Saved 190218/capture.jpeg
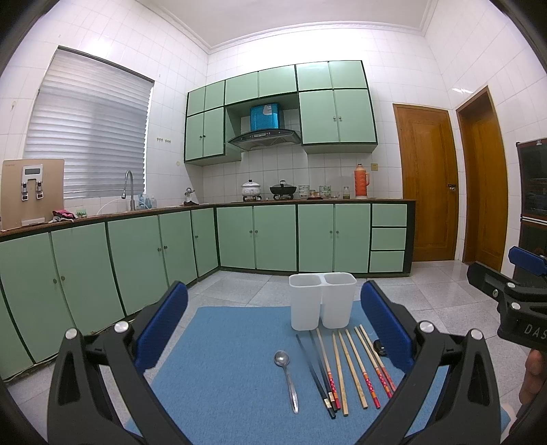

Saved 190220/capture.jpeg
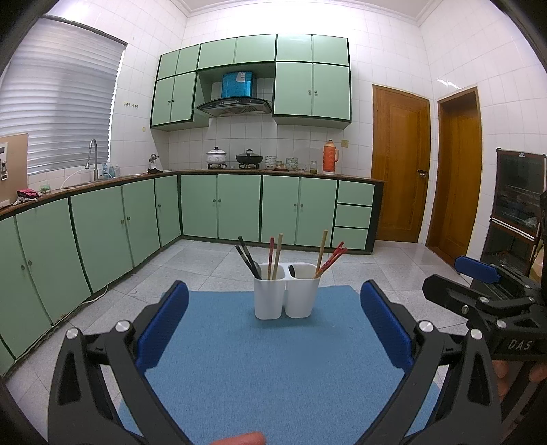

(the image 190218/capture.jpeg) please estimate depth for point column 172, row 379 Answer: About 0.27 m.
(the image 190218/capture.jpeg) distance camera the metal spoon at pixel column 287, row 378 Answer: About 0.30 m.
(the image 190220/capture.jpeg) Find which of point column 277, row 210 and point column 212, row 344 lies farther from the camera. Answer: Point column 277, row 210.
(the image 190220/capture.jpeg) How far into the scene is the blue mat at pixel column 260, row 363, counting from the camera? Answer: About 0.34 m.
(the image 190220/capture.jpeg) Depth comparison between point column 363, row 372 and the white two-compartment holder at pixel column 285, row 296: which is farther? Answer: The white two-compartment holder at pixel column 285, row 296.
